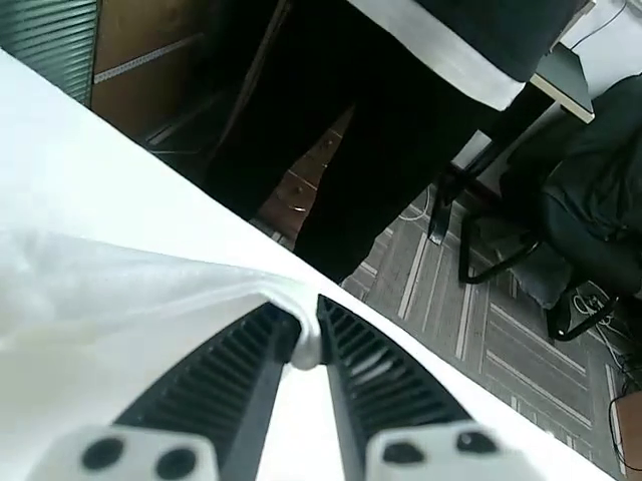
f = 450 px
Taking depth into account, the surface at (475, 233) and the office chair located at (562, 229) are 369 mm apart.
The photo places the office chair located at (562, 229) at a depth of 1611 mm.
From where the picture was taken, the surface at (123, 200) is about 366 mm away.
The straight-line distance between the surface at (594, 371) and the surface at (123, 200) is 1902 mm.
